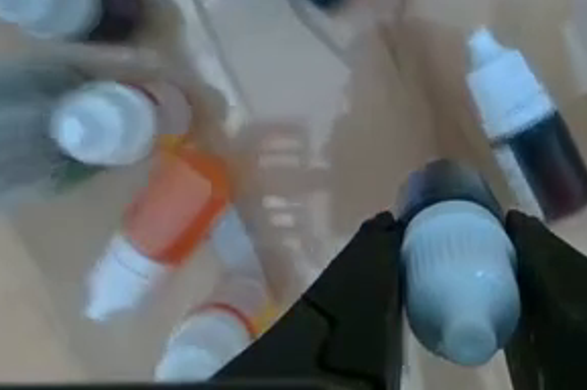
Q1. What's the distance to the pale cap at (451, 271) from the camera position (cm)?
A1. about 7.9 centimeters

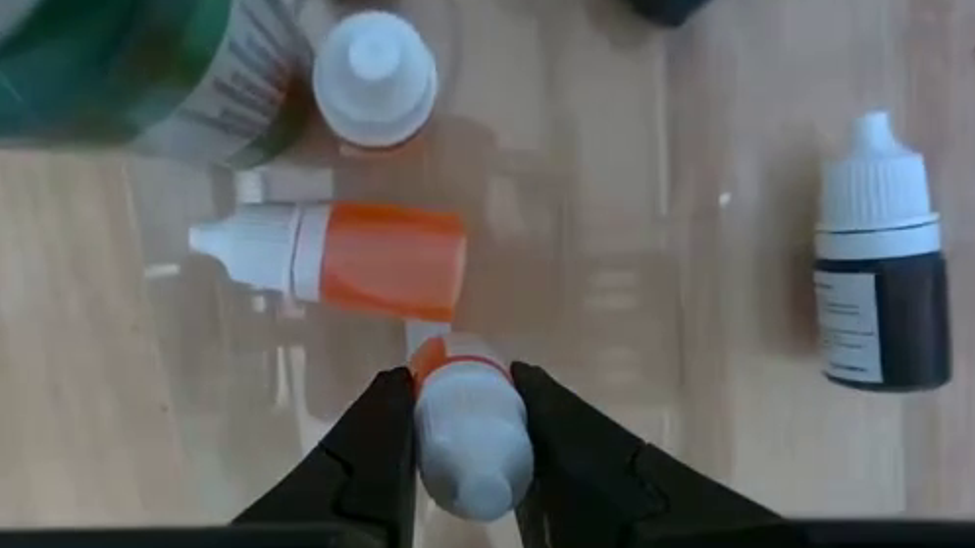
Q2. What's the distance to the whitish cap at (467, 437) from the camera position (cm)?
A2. about 7.5 centimeters

